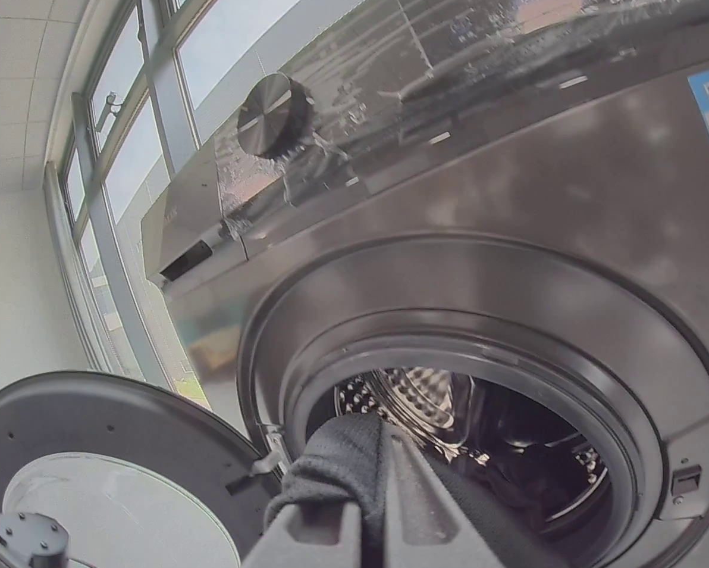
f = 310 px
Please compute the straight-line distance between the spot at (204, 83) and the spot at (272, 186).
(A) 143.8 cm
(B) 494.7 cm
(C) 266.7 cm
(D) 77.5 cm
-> (A) 143.8 cm
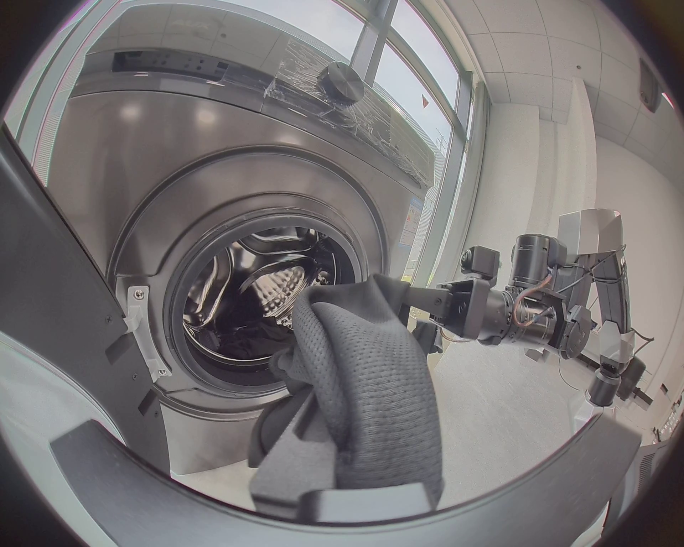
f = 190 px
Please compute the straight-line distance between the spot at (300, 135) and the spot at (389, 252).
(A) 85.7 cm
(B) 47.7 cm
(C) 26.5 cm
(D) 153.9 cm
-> (C) 26.5 cm
